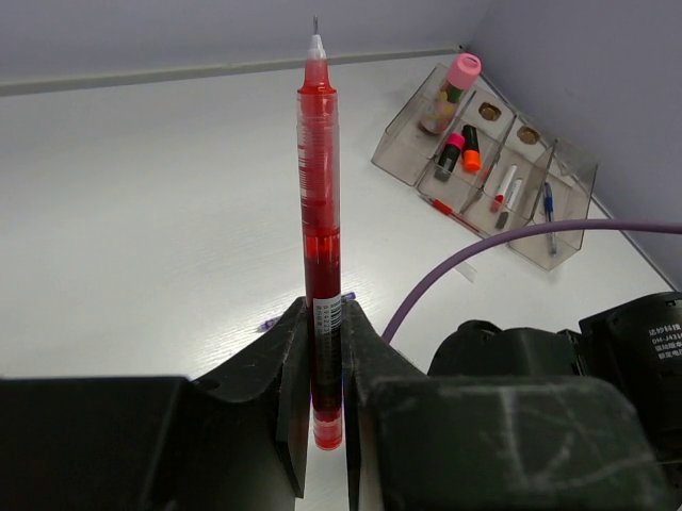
estimated 3D distance, the spot at pixel (20, 300) to the spot at pixel (519, 480) - 475mm
estimated 3D distance, the spot at pixel (143, 115) to the spot at pixel (374, 240) - 346mm
estimated 3D distance, the spot at pixel (404, 207) to the spot at pixel (110, 116) - 406mm
the spot at pixel (20, 300) camera range - 385mm
measured depth of the spot at pixel (374, 240) - 546mm
the spot at pixel (110, 116) camera distance - 530mm
the spot at pixel (404, 207) range from camera - 593mm
distance from camera to the spot at pixel (554, 195) - 706mm
